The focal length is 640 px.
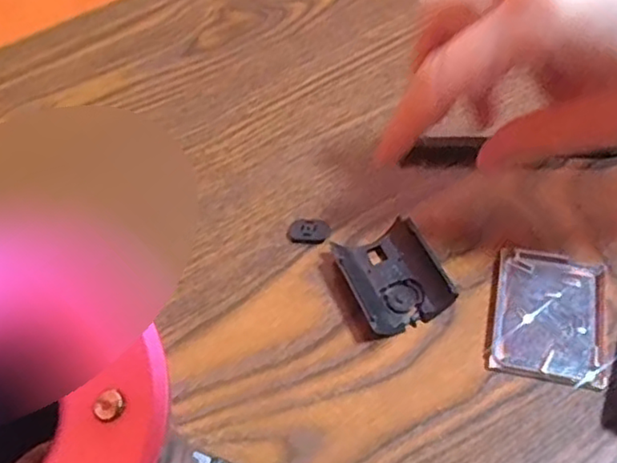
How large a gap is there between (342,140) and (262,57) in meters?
0.075

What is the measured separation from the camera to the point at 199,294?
0.251 meters

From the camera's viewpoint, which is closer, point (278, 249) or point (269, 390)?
point (269, 390)

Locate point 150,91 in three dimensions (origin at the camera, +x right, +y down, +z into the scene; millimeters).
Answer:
(-81, -71, 327)

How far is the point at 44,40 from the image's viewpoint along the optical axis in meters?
0.362

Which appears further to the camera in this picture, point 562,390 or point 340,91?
point 340,91

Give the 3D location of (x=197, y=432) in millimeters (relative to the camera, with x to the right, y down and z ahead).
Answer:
(-38, 68, 218)

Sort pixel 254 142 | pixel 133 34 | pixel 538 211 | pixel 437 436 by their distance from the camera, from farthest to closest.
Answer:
pixel 133 34, pixel 254 142, pixel 538 211, pixel 437 436

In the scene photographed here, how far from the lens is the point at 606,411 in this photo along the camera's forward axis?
0.683 ft

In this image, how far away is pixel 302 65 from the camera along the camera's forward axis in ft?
1.082

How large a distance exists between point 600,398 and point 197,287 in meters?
0.150

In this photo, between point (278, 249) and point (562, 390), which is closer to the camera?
point (562, 390)

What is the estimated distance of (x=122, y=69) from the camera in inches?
13.27

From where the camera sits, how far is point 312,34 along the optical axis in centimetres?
34.5

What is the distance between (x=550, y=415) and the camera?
21.2 cm

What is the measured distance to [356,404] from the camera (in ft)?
0.719

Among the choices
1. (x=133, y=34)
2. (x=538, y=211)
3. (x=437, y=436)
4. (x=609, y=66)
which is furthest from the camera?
(x=133, y=34)

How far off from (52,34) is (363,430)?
0.286m

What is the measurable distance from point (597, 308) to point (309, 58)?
0.186m

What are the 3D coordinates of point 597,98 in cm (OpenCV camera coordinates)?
(8.5, -3.9, 19.0)

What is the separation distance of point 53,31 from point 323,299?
0.787ft

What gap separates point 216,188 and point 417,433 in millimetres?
135

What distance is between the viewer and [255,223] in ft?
0.887
